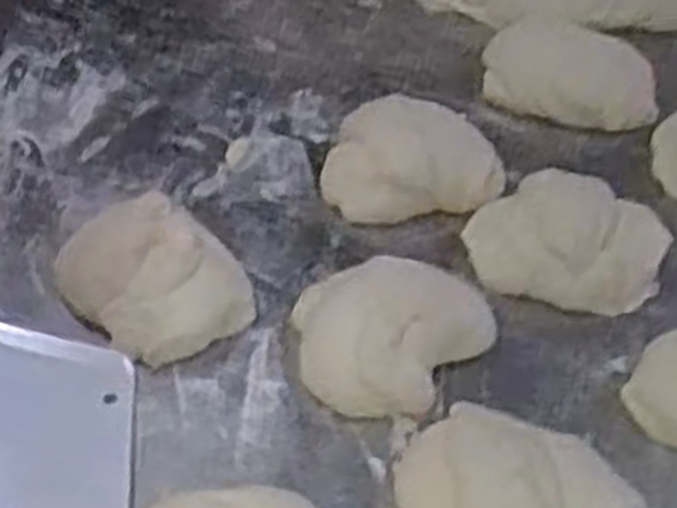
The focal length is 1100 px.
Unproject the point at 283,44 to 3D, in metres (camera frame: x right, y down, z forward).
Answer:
(-0.042, -0.158, 0.831)

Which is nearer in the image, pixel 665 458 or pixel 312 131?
pixel 665 458

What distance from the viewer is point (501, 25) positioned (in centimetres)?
86.8

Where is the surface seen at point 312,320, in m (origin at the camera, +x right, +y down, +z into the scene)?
(-0.016, 0.039, 0.653)

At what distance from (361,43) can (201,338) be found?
306mm

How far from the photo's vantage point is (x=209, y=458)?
59.9 centimetres

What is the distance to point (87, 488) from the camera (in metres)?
0.573

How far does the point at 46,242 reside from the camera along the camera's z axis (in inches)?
26.77

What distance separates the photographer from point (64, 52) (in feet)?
2.680

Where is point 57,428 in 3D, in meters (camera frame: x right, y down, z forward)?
(-0.158, 0.098, 0.602)

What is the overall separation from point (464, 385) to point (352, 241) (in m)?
0.132

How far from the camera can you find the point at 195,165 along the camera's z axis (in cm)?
74.7

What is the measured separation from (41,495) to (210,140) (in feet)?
0.951

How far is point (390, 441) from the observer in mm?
619

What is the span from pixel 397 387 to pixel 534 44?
0.336m

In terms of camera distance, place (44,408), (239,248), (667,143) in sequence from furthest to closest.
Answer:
(667,143) → (239,248) → (44,408)

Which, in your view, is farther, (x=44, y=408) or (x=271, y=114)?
(x=271, y=114)

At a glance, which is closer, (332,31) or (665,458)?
(665,458)

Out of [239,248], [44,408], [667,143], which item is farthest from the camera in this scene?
[667,143]

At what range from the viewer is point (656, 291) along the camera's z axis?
2.327 feet

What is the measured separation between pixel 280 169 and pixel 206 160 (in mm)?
52

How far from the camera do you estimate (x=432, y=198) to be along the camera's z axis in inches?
28.68

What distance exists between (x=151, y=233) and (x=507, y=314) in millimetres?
218
